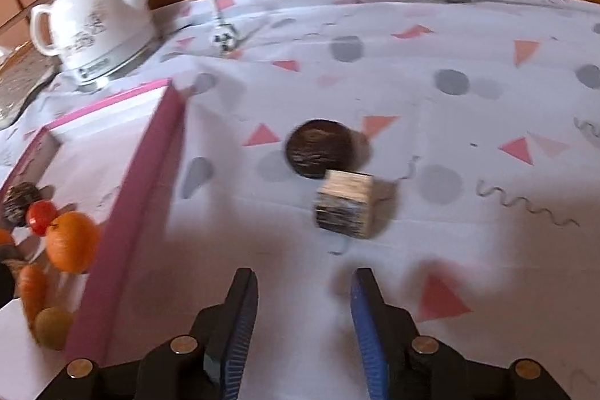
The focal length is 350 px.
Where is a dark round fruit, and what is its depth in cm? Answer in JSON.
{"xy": [318, 146], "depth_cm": 21.1}
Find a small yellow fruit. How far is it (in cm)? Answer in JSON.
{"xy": [51, 325], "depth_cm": 15.0}
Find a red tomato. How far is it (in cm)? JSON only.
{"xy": [42, 211], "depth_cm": 21.9}
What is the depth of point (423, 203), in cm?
19.6
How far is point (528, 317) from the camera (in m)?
0.135
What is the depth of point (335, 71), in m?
0.302
